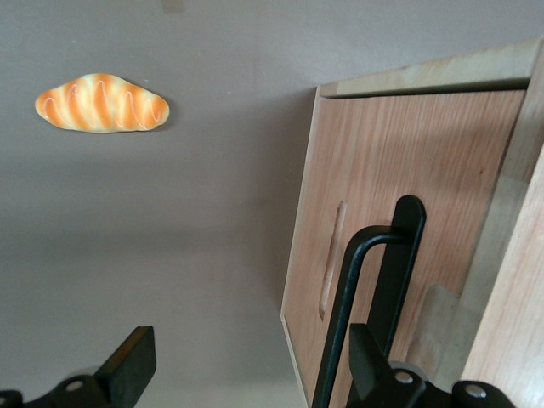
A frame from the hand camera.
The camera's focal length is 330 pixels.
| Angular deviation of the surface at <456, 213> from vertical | 2° |
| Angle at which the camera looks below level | 72° |
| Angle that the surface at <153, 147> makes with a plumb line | 90° |
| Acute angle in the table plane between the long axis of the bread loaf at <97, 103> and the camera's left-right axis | 1° |
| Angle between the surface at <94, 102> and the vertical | 89° |
